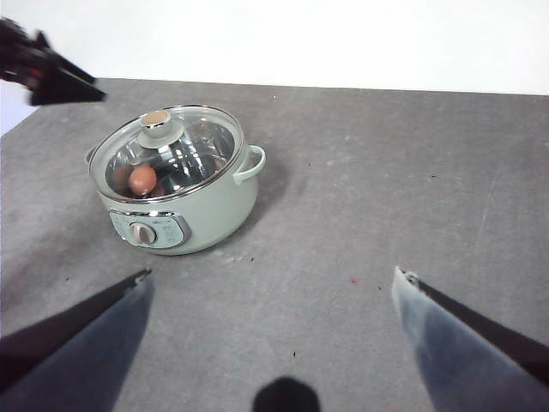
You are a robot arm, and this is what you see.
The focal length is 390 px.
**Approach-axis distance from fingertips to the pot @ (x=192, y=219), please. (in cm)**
38.7cm or so.

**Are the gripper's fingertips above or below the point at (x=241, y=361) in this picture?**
In the picture, the gripper's fingertips are above the point at (x=241, y=361).

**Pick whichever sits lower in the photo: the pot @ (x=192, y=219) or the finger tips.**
The finger tips are lower in the photo.

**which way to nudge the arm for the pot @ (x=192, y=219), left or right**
Left!

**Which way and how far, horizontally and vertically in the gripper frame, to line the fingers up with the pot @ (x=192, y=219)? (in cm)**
Move 12.5cm to the left and 14.4cm down.

